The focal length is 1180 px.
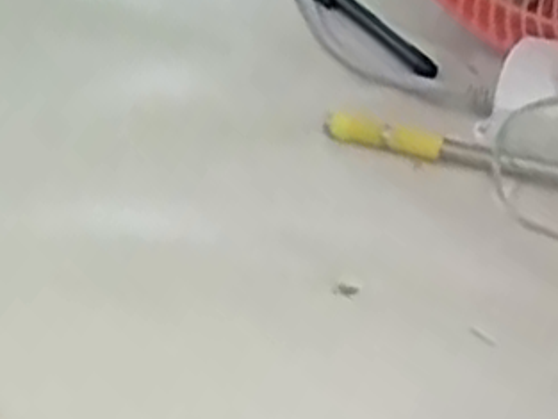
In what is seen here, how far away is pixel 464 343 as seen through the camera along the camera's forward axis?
0.449 metres

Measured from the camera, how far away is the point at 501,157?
540 mm

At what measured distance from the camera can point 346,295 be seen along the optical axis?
1.553 feet

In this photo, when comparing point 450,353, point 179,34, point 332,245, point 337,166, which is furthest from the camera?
point 179,34

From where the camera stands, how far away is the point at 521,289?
0.479 m

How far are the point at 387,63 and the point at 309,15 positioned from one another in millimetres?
84

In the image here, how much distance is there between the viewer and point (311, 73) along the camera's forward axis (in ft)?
2.099

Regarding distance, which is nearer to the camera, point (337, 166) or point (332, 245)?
point (332, 245)

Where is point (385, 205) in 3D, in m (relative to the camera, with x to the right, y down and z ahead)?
(0.048, -0.002, 0.525)

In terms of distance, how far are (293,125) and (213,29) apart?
12.2 cm

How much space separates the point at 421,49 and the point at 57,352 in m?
0.275

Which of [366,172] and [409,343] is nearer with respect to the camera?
[409,343]

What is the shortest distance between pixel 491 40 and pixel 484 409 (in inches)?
10.75

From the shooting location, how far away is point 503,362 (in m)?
0.445

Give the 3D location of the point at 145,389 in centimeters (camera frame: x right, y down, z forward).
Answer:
(-4.9, 6.7, 44.1)

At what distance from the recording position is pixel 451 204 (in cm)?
52.6

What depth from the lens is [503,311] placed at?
0.466 metres

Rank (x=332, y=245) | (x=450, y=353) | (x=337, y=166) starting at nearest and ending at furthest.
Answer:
(x=450, y=353) → (x=332, y=245) → (x=337, y=166)

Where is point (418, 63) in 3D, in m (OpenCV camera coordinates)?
(0.074, -0.077, 0.622)

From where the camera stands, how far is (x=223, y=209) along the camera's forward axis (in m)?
0.531

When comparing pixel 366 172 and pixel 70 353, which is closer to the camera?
pixel 70 353

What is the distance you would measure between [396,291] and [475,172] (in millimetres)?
94

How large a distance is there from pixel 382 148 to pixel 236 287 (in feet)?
0.387
